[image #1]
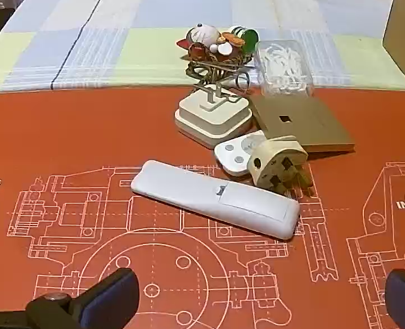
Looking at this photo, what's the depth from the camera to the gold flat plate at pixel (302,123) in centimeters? about 41.3 centimeters
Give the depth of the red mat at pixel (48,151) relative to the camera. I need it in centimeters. about 41.1 centimeters
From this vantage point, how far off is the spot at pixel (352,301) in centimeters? about 29.4 centimeters
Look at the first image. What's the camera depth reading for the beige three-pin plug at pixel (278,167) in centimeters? about 35.5 centimeters
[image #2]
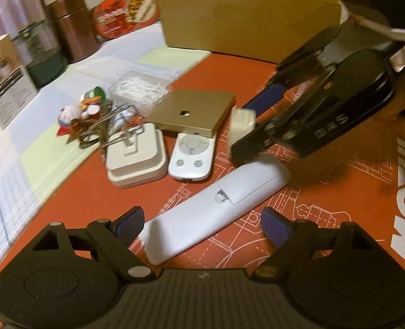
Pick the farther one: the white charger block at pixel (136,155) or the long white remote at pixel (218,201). the white charger block
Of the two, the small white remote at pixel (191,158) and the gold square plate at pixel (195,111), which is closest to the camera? the small white remote
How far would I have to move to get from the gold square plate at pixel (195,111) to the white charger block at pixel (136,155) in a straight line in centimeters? about 8.7 centimeters
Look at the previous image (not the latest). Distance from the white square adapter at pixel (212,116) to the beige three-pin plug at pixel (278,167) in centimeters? about 8.9 centimeters
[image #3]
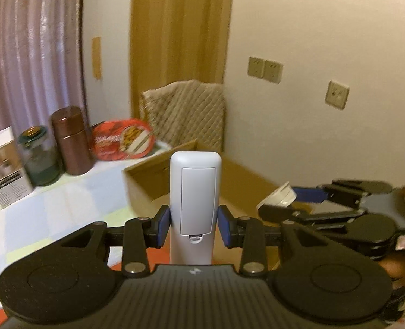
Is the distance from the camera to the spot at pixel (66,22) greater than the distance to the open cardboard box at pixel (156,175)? yes
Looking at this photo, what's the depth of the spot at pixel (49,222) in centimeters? about 38.7 centimeters
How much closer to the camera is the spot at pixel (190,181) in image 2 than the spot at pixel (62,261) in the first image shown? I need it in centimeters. 11.1 centimeters
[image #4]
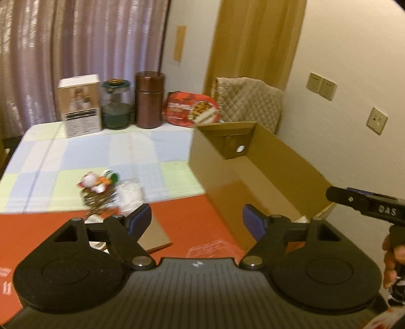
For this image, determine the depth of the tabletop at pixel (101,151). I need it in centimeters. about 51.5 centimeters
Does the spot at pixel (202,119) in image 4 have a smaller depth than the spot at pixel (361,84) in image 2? no
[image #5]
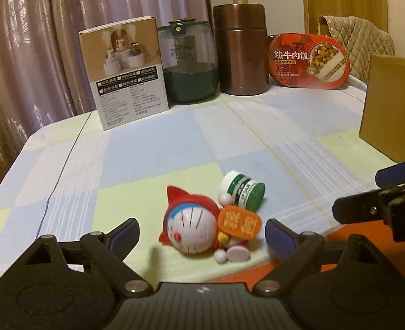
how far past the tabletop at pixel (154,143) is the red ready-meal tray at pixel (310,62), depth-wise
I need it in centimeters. about 11.7 centimeters
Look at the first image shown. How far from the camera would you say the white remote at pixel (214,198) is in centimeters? about 34.8 centimeters
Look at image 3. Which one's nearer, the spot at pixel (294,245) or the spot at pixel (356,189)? the spot at pixel (294,245)
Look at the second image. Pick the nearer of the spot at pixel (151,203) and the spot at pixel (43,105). the spot at pixel (151,203)
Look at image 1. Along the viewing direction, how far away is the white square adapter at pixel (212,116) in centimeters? about 40.4 centimeters
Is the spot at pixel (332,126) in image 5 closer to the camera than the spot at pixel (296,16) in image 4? yes
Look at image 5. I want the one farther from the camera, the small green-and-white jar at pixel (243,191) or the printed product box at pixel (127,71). the printed product box
